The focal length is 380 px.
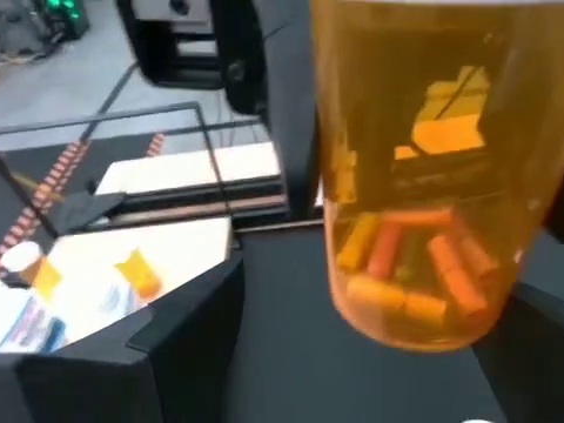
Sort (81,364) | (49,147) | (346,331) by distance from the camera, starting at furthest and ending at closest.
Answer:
(49,147) > (346,331) > (81,364)

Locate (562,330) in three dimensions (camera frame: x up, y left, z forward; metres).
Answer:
(-0.021, -0.049, 0.062)

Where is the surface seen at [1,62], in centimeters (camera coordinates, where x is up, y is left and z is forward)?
(134.5, 252.5, 364.0)

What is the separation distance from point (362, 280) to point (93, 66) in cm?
385.2

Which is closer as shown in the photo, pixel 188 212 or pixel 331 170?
pixel 331 170

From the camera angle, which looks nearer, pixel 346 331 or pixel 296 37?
pixel 296 37

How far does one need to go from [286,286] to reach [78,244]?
9.05 inches

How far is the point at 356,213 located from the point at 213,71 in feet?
0.33

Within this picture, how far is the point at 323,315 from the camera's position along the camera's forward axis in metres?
0.36

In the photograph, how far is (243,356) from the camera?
0.35 metres

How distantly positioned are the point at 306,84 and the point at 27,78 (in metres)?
4.07

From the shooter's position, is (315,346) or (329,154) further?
(315,346)

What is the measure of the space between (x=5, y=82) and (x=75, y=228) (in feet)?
12.15

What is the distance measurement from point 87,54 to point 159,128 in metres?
1.74

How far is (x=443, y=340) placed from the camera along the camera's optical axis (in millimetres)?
70

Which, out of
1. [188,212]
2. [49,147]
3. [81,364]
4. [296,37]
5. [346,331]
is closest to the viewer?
[81,364]

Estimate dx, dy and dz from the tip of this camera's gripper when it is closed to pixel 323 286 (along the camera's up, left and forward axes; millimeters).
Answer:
(-56, -25, 279)

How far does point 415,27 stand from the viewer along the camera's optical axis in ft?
0.14

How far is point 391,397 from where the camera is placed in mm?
298

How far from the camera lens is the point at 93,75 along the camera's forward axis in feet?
10.48

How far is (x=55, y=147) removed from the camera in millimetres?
2433

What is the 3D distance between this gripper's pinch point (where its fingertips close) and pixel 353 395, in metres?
0.24

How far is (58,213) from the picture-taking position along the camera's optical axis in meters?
0.52

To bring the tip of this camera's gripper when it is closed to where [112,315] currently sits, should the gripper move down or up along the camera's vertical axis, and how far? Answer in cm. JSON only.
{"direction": "down", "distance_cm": 5.2}

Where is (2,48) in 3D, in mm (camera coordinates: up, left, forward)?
(1451, 2475, 3586)

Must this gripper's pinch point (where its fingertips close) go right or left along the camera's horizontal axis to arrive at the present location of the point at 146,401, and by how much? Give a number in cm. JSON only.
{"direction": "left", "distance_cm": 3.9}

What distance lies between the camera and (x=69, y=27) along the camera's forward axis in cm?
367.8
